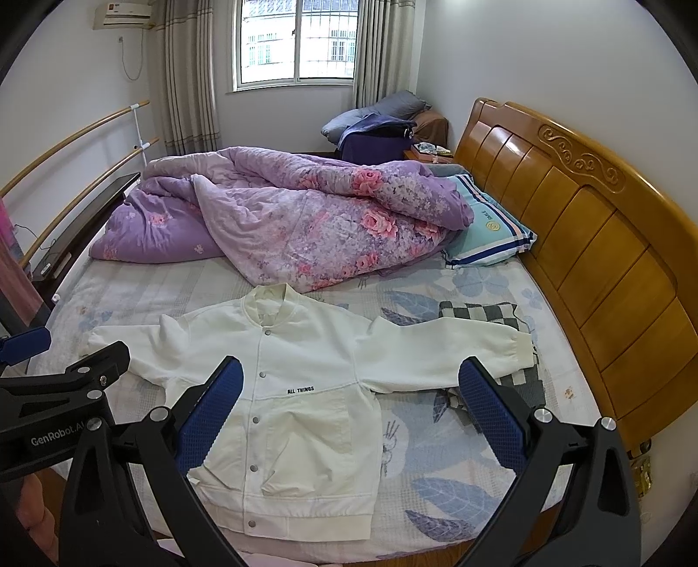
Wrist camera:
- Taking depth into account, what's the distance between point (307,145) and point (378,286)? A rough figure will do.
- 2660 mm.
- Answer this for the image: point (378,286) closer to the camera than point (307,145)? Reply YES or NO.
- YES.
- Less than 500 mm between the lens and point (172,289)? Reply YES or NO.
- NO.
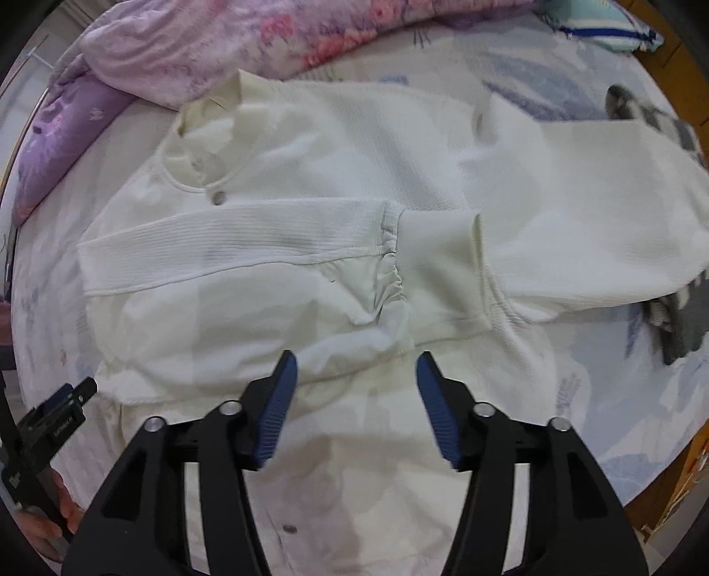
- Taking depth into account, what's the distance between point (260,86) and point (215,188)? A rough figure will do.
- 153 mm.
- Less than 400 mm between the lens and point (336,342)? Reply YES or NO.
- YES.
